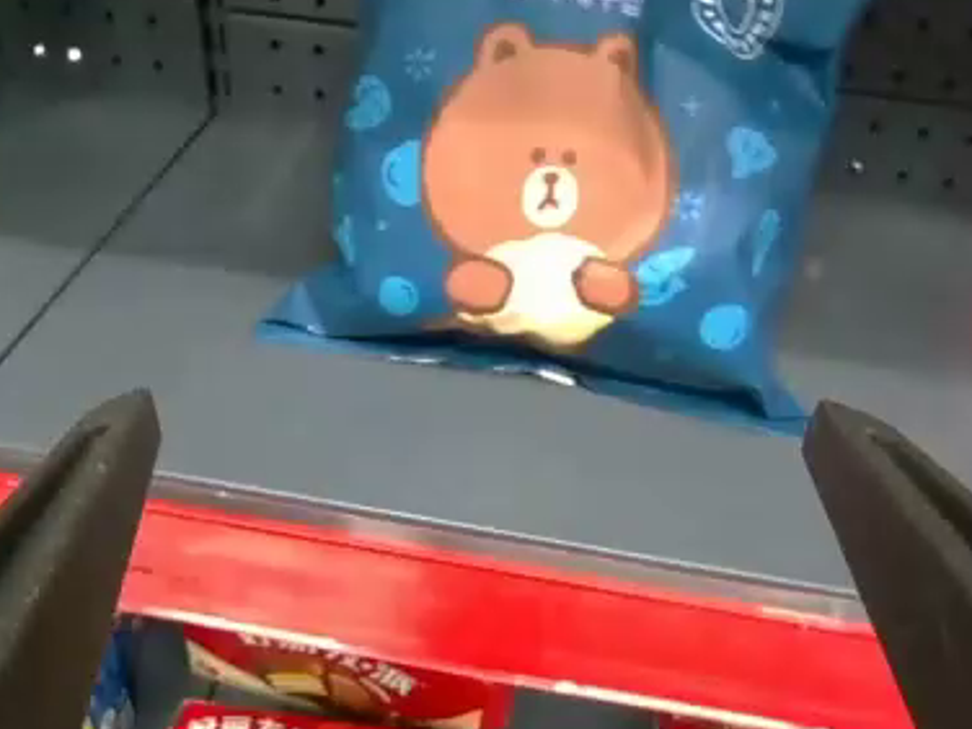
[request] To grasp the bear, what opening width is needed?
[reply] around 8.5 cm
